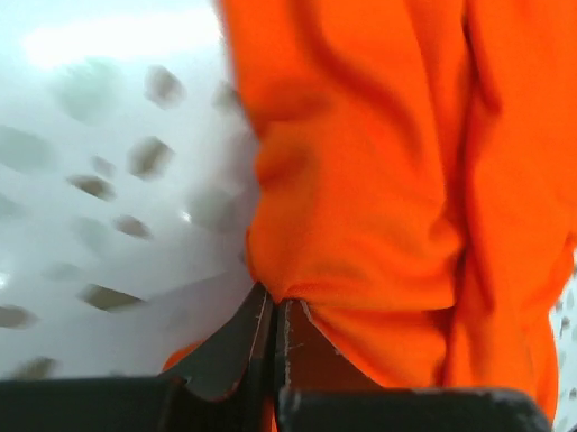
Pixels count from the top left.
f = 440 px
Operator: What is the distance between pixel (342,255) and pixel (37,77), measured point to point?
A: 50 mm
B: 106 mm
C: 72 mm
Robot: B
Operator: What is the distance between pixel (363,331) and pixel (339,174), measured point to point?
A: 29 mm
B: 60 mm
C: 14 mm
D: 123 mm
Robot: B
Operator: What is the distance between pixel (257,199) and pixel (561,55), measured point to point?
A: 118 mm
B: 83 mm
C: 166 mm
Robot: C
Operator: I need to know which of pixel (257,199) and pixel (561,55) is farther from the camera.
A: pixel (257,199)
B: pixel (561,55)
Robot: B
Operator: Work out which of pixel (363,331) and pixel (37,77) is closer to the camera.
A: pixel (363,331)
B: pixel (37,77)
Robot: B
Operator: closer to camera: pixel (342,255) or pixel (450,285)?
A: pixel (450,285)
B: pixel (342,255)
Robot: B
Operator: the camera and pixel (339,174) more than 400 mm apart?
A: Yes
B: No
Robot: B
